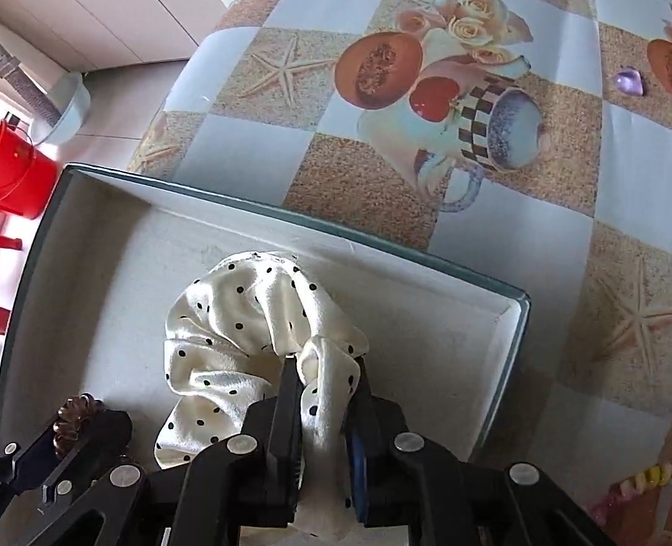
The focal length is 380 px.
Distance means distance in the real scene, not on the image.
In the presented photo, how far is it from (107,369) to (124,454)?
4.3 centimetres

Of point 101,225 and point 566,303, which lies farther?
point 101,225

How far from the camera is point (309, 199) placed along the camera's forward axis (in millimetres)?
158

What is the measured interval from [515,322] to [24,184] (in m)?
1.457

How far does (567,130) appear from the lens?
138 mm

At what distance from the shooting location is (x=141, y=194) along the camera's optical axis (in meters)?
0.161

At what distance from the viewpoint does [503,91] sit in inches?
5.84

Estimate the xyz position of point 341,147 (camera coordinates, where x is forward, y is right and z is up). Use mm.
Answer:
(160, 3, 55)

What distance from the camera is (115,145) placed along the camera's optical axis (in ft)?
3.383

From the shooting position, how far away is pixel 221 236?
159mm

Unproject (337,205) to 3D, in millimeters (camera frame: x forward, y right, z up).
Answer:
(154, 1, 27)

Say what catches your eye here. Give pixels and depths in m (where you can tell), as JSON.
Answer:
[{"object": "small purple heart-shaped gem", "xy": [630, 83]}, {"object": "tabletop", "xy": [606, 162], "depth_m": 0.130}, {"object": "pastel bead bracelet", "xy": [656, 496]}]

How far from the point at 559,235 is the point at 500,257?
2.7cm

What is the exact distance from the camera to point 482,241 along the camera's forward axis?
0.138m

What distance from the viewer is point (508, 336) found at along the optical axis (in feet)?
0.336

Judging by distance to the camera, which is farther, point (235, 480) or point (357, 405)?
point (357, 405)

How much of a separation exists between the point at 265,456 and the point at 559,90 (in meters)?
0.188
